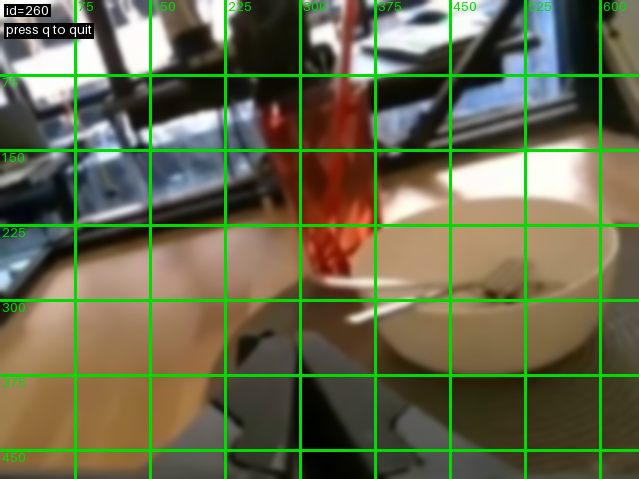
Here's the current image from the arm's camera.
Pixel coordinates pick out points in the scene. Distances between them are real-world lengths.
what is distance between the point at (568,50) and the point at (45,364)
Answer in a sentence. The distance is about 644 millimetres.
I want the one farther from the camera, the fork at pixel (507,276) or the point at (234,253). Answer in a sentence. That would be the point at (234,253).
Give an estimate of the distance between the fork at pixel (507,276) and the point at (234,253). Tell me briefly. Somewhere around 319 millimetres.
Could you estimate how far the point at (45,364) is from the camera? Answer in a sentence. The depth is 503 millimetres.
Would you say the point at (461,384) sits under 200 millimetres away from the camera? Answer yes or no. no
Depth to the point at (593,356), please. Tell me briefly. About 361 millimetres from the camera.
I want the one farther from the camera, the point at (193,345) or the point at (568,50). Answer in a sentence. The point at (568,50) is the farther one.
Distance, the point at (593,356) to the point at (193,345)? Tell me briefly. About 296 millimetres apart.
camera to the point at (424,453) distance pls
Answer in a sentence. I'd estimate 62 millimetres.
